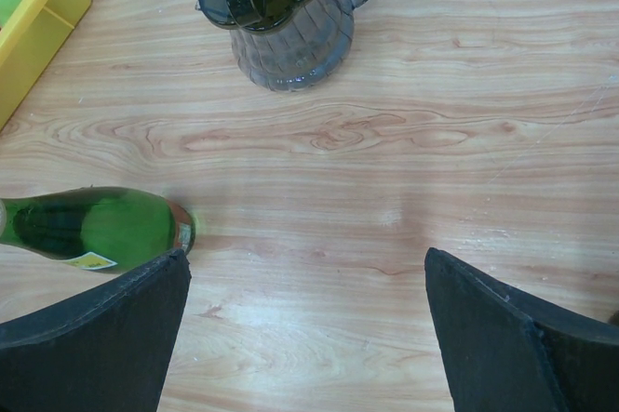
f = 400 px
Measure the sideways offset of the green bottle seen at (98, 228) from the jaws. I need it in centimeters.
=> 13.1 to the left
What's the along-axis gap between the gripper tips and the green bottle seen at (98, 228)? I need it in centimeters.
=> 7.5
